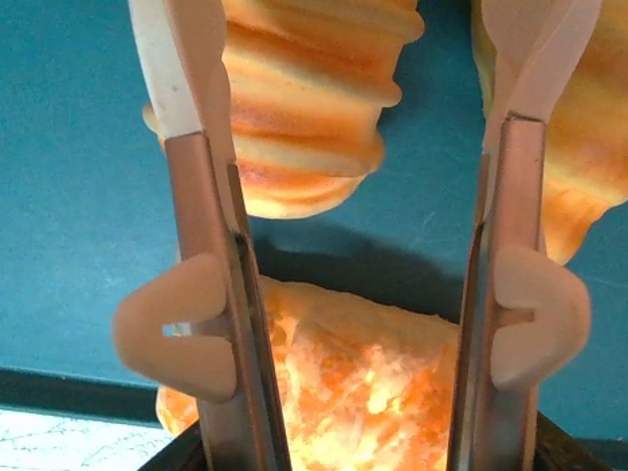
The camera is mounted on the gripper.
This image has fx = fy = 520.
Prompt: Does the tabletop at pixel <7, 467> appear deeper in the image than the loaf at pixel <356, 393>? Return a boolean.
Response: True

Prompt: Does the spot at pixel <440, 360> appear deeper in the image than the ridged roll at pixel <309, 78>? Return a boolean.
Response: True

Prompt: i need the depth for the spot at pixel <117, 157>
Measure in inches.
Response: 6.7

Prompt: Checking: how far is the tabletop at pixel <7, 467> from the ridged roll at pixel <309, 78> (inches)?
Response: 7.8

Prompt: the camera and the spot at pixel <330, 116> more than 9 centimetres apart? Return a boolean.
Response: True

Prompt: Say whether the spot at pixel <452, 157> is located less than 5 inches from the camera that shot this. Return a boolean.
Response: False

